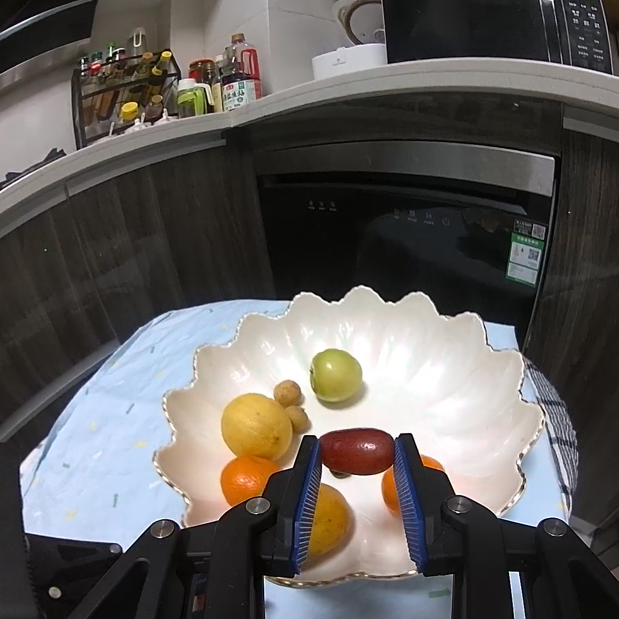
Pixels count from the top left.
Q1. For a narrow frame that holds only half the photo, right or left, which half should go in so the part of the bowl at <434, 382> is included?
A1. right

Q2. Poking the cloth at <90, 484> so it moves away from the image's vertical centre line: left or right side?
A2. right

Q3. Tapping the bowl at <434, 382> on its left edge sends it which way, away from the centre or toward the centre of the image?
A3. away from the centre

